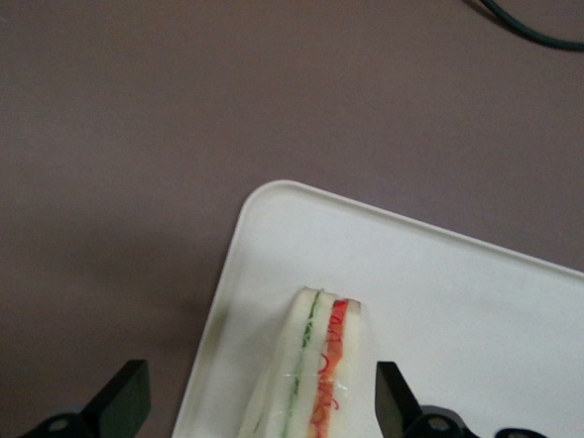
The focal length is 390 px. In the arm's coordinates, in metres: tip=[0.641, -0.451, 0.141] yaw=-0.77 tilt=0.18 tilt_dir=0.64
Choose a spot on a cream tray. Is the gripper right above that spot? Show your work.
Cream tray: at (471, 328)
Where the gripper would land: (272, 311)
Gap right in the image: about 0.159 m
Gap up in the image: about -0.017 m
Image right, in the arm's axes = (cos(yaw), sin(yaw)) = (cos(-0.77), sin(-0.77)) = (0.718, -0.696)
Image up, in the arm's axes = (-sin(yaw), cos(yaw)) = (0.696, 0.718)
Move = gap right * image right + gap up * image up = 0.159 * (0.718, -0.696) + (-0.017) * (0.696, 0.718) = (0.102, -0.123) m
New position = tip + move = (0.641, -0.451) + (0.102, -0.123) = (0.743, -0.574) m
Length of the move = sqrt(0.102^2 + (-0.123)^2) = 0.160 m
Lined up (within 0.02 m)? 0.160 >= 0.02, so no
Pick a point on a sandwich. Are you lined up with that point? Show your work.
Sandwich: at (306, 396)
Where the gripper would land: (272, 311)
Gap right in the image: about 0.022 m
Gap up in the image: about -0.043 m
Image right, in the arm's axes = (cos(yaw), sin(yaw)) = (cos(-0.77), sin(-0.77)) = (0.718, -0.696)
Image up, in the arm's axes = (-sin(yaw), cos(yaw)) = (0.696, 0.718)
Move = gap right * image right + gap up * image up = 0.022 * (0.718, -0.696) + (-0.043) * (0.696, 0.718) = (-0.014, -0.046) m
New position = tip + move = (0.641, -0.451) + (-0.014, -0.046) = (0.627, -0.497) m
Length of the move = sqrt((-0.014)^2 + (-0.046)^2) = 0.048 m
Lined up (within 0.02 m)? 0.048 >= 0.02, so no
